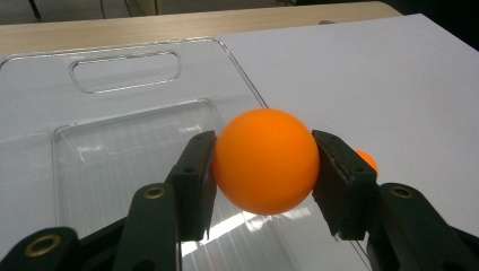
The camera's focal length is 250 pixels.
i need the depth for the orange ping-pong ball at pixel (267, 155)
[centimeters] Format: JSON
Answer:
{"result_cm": 7.0}
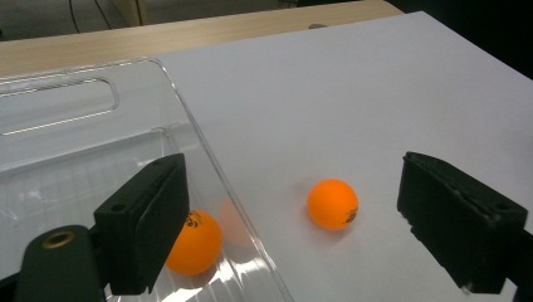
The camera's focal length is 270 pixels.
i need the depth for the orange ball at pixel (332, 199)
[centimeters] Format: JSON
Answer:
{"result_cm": 20.4}
